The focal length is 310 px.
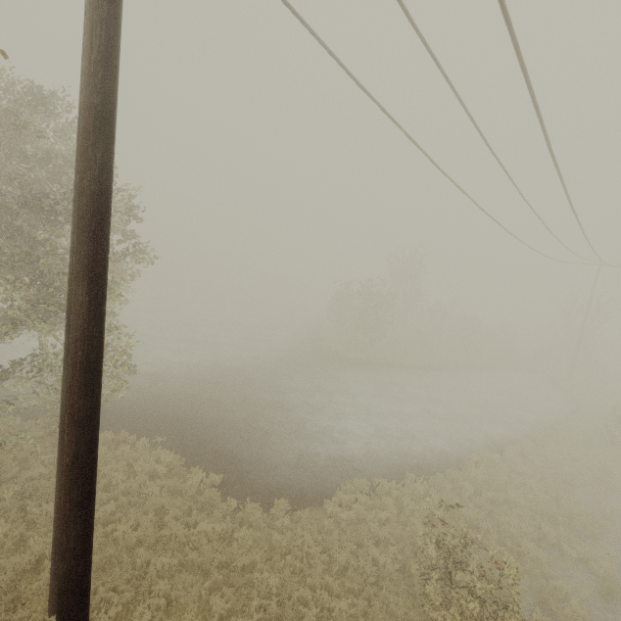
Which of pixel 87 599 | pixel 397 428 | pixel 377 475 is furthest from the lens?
pixel 397 428

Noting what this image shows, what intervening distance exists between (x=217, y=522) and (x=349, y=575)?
12.8 ft

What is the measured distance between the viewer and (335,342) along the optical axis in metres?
29.3

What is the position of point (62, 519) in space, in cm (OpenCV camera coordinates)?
(-223, 188, 281)

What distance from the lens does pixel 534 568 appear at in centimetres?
960

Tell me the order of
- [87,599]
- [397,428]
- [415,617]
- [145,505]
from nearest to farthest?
[87,599]
[415,617]
[145,505]
[397,428]

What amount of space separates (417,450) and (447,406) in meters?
7.24

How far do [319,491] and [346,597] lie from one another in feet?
11.5

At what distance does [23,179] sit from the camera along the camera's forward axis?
7973 mm

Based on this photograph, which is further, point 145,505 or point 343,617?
point 145,505

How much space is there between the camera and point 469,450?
16020mm

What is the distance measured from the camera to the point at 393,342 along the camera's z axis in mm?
31778

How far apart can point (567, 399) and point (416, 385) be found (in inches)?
578

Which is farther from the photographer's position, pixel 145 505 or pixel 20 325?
pixel 145 505

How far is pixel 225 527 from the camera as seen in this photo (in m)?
8.82

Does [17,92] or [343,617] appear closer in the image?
[343,617]

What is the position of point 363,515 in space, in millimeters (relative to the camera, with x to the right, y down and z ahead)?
(1741, 6726, 10273)

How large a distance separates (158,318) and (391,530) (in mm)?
25818

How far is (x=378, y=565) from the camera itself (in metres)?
8.76

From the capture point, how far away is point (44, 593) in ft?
21.8

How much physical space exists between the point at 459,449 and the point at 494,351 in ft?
73.9
